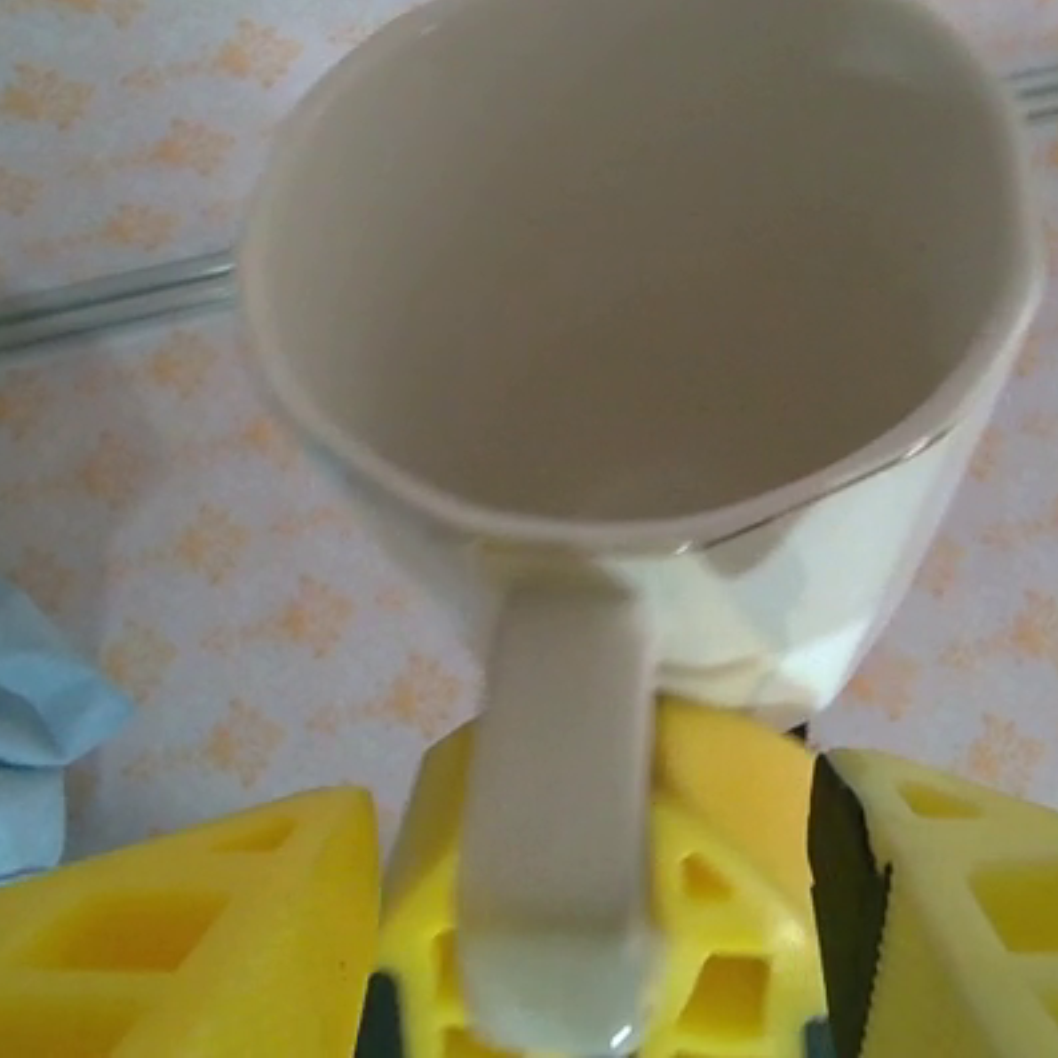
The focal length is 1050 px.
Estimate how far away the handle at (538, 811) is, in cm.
8.7
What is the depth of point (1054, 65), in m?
0.856
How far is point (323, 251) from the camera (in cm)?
12.4
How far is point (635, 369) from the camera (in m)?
0.162
